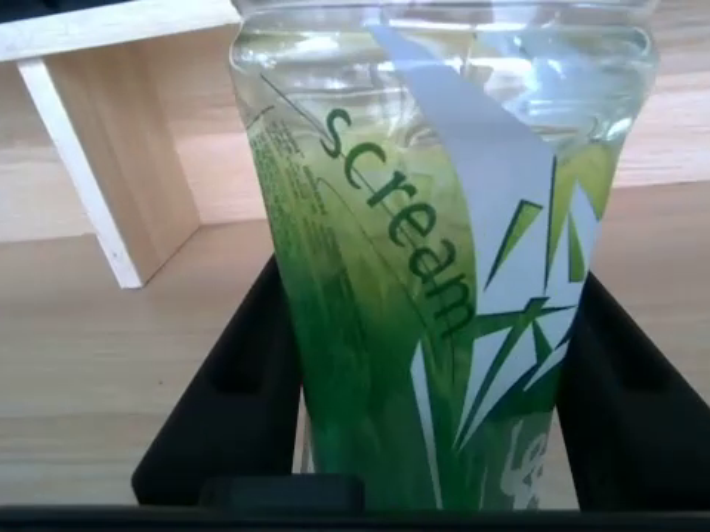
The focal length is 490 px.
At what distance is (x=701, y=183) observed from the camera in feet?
1.256

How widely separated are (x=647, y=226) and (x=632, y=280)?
79 millimetres

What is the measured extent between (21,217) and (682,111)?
1.995 feet

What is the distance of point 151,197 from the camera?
41.0 centimetres

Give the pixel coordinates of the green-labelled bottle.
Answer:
(432, 266)

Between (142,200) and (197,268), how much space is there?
72 mm

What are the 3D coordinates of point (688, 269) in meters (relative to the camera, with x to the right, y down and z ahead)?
(0.205, 0.002, 0.282)

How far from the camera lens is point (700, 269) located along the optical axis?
0.917ft

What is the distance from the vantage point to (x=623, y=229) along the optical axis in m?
0.337

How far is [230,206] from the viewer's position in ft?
1.521

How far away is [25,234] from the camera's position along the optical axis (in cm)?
51.1

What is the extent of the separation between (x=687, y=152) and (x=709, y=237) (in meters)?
0.104

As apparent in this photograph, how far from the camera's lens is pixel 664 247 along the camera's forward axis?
0.307 metres

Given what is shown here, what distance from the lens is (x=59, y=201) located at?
1.587ft

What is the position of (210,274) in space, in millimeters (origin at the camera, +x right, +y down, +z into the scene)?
(-110, 7, 383)
